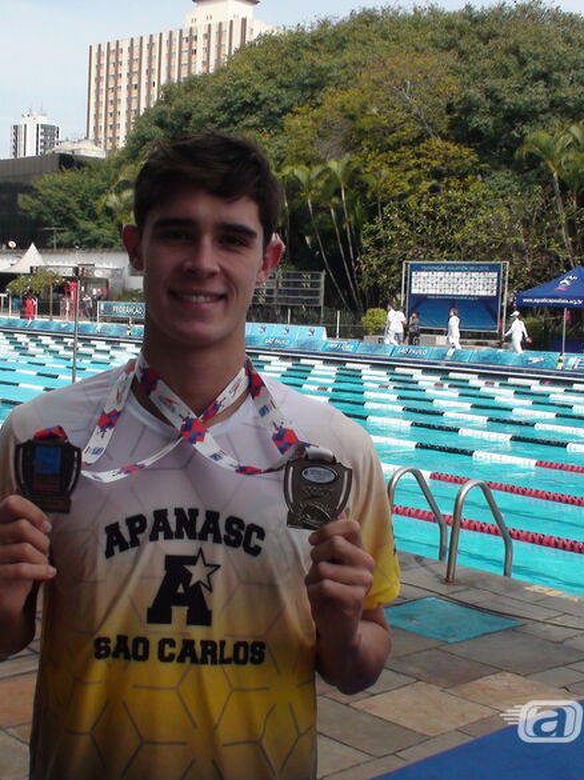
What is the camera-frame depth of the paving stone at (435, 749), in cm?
372.9
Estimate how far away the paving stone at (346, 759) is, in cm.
362.1
